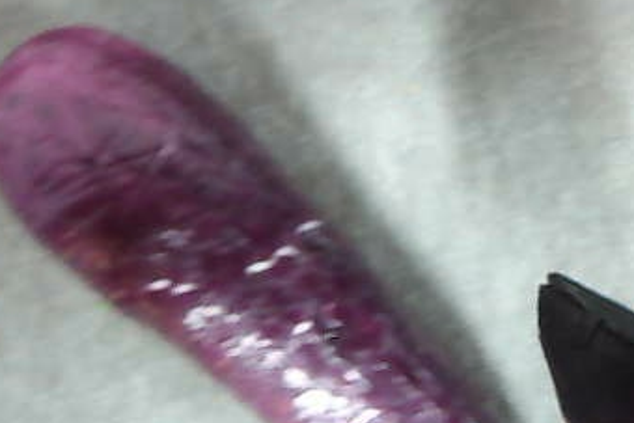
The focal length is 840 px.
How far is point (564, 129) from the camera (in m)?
0.179
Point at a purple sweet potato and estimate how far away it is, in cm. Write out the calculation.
Position in the image: (120, 163)
Edges: (234, 390), (354, 252)
Size in pixels = √((354 - 234)² + (390 - 252)²) = 183 px
Real size ≈ 3.0 cm
Depth = focal length × real size / size in pixels = 840 × 3.0 / 183 = 13.8 cm
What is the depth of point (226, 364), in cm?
13.7
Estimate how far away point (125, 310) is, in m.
0.136
